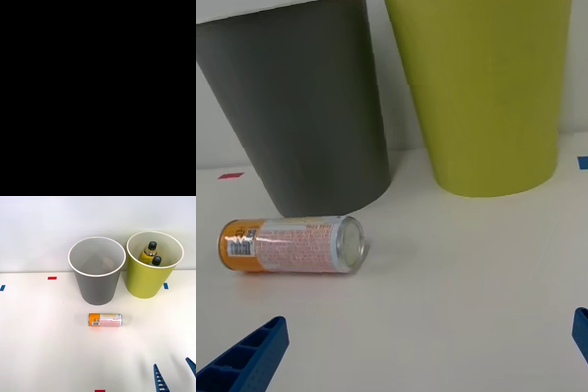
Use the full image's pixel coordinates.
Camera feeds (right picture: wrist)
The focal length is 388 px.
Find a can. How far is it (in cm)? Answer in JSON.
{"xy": [294, 244], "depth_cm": 34.7}
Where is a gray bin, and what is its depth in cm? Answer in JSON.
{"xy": [303, 112], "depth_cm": 39.4}
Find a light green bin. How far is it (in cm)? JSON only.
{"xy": [492, 64], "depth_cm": 36.1}
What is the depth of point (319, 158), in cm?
42.6
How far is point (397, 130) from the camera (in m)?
0.61
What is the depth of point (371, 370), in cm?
26.8
